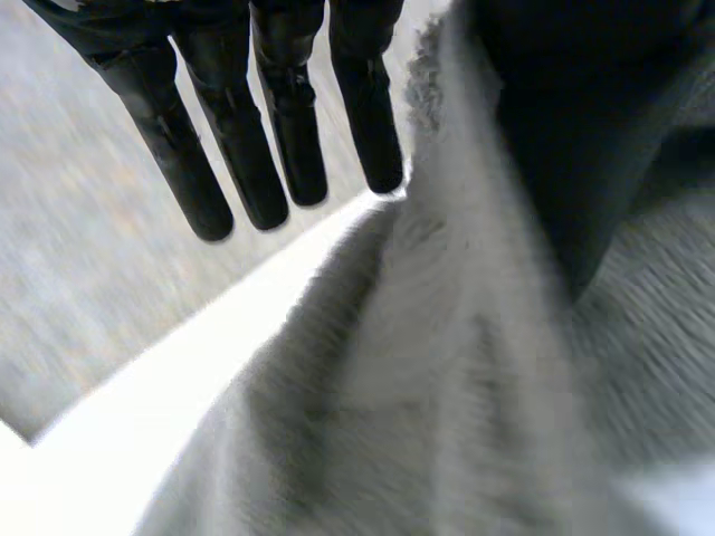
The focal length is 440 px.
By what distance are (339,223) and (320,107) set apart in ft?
0.528

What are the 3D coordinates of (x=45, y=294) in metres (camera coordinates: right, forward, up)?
(-0.378, 0.525, -0.027)

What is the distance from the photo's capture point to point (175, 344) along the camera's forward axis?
1.755 feet

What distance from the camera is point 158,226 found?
0.554 m

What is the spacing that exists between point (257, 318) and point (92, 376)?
26.7cm

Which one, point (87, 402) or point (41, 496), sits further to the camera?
point (87, 402)

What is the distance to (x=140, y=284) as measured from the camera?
21.98 inches

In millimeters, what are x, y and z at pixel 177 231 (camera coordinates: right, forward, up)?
(-233, 562, 51)

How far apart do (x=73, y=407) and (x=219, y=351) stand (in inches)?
10.18

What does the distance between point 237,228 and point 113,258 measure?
0.510 ft

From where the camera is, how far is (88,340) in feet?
1.801

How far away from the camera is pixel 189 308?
0.583 meters

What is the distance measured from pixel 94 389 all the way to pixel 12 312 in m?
0.132

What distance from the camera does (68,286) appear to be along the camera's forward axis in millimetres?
532

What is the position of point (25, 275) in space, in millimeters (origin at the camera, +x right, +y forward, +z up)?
(-395, 515, -4)

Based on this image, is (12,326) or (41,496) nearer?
(41,496)

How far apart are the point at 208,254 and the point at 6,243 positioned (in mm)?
223

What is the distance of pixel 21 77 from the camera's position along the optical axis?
48.3 cm

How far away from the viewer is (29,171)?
50.0 cm

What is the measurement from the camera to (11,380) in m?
0.528

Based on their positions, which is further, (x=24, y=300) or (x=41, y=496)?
(x=24, y=300)
